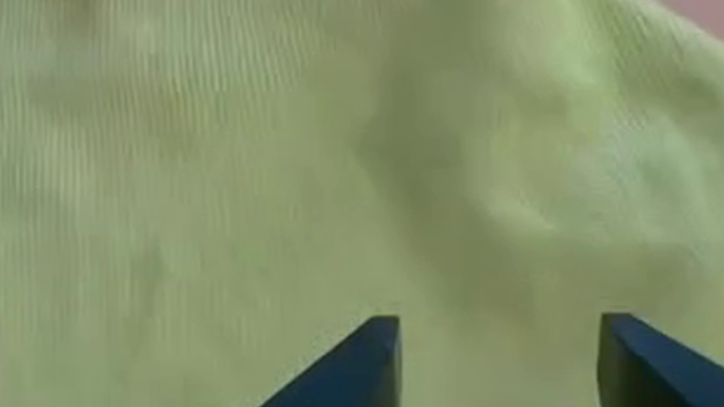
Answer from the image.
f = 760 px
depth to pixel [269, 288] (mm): 172
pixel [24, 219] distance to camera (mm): 185
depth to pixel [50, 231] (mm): 183
